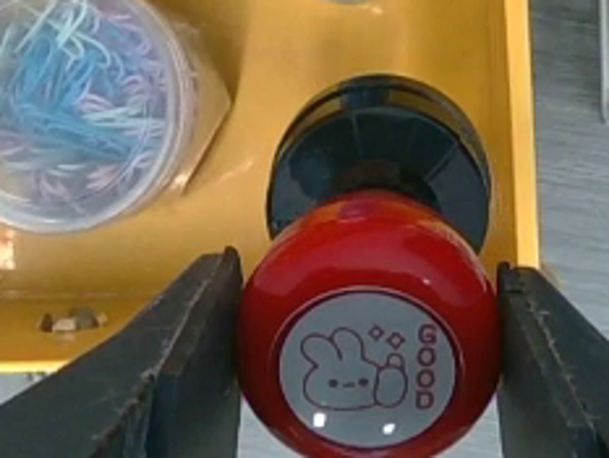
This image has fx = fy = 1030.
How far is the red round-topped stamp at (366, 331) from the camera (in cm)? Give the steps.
Actual size ≈ 3.3 cm
Opposite edges: (241, 331), (497, 331)
Size in the image = 497 - 241 = 256 px
Depth = focal length · actual size / size in the image = 1030 · 3.3 / 256 = 13.3 cm
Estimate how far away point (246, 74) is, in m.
0.273
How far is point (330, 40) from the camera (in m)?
0.271
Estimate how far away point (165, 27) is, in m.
0.229
